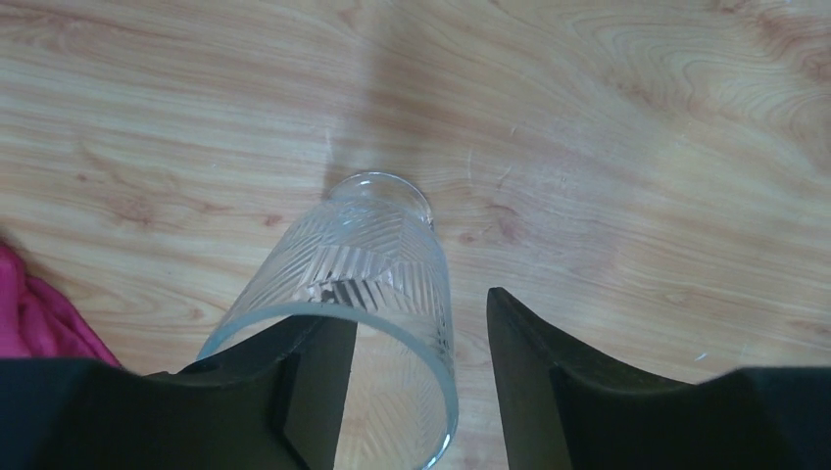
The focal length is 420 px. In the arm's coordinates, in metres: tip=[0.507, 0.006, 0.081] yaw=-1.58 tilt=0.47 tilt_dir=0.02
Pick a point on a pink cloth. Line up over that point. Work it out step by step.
Pink cloth: at (44, 328)
Spot straight below the gripper: (425, 230)
Offset right in the picture ~ -0.197 m
Offset up in the picture ~ -0.056 m
Picture right, in the arm's axes = (cos(yaw), sin(yaw)) = (cos(-1.58), sin(-1.58)) = (-0.009, -1.000)
Picture up, in the arm's axes = (-sin(yaw), cos(yaw)) = (1.000, -0.009)
Move = offset right * picture right + offset up * picture up = -0.197 * (-0.009, -1.000) + (-0.056) * (1.000, -0.009) = (-0.054, 0.198) m
Target = tip + move = (0.507, 0.006) + (-0.054, 0.198) = (0.453, 0.204) m
Distance to move = sqrt((-0.054)**2 + 0.198**2) = 0.205 m
Already lined up (within 0.02 m)? 0.205 >= 0.02, so no
